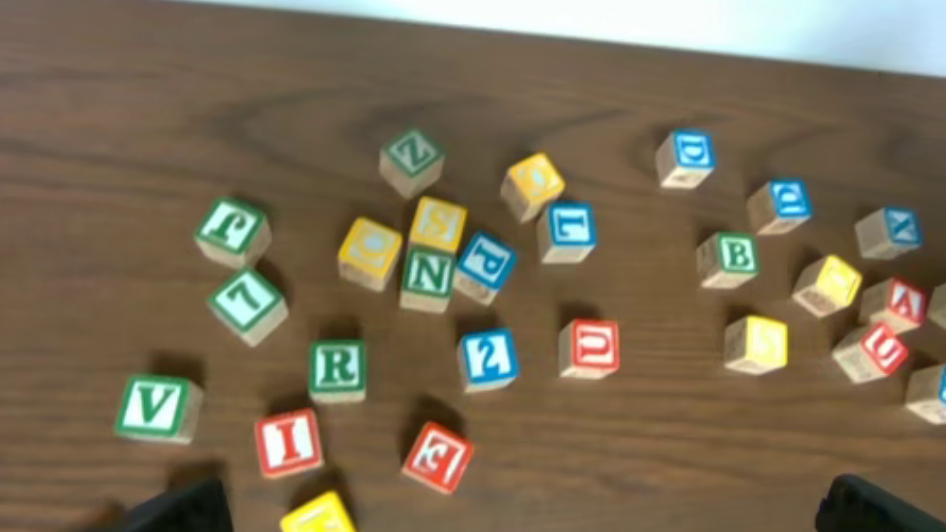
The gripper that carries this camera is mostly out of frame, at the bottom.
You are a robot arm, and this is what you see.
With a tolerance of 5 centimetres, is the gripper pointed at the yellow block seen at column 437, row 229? No
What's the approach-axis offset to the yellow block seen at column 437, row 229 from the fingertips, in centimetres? 28.9 centimetres from the fingertips.
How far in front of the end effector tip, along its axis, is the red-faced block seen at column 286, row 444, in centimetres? 18.4 centimetres along the approach axis.
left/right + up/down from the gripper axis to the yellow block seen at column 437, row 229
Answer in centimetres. It's 5.1 centimetres left and 5.9 centimetres down in the gripper's frame.
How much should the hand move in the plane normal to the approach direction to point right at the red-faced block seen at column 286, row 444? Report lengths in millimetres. You'd move 123 millimetres left and 141 millimetres down.
